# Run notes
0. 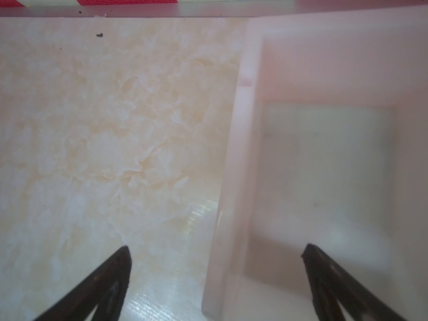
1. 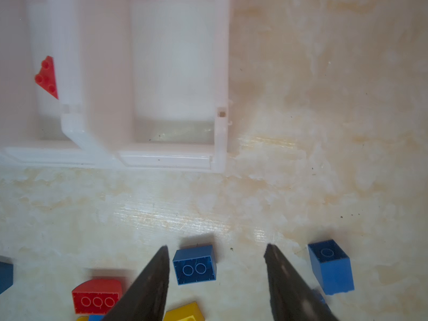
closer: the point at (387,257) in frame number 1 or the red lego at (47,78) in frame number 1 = the red lego at (47,78) in frame number 1
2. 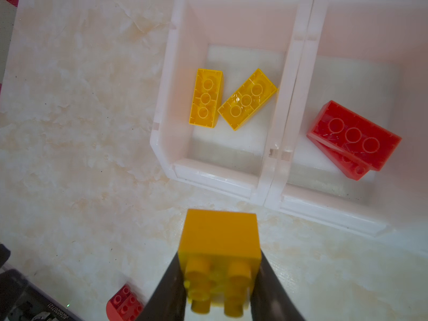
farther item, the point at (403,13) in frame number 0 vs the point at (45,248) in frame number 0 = the point at (45,248) in frame number 0
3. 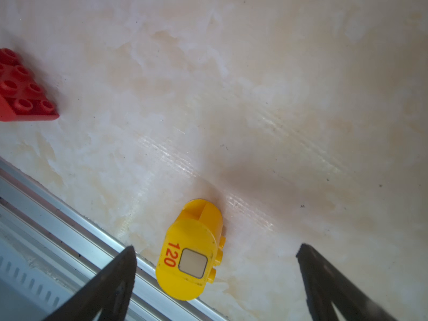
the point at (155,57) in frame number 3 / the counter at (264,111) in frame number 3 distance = 0.091 m
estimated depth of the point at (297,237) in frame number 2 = 0.221 m
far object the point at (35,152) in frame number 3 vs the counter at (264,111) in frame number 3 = the point at (35,152) in frame number 3
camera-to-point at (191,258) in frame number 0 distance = 0.166 m
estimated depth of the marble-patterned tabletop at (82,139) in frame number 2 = 0.298 m
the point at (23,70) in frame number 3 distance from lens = 0.153 m
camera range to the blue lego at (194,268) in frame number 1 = 0.224 m
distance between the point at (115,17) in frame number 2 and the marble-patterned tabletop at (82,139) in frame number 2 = 0.185 m
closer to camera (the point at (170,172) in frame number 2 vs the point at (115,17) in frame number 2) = the point at (170,172) in frame number 2
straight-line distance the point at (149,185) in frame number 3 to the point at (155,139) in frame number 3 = 0.039 m
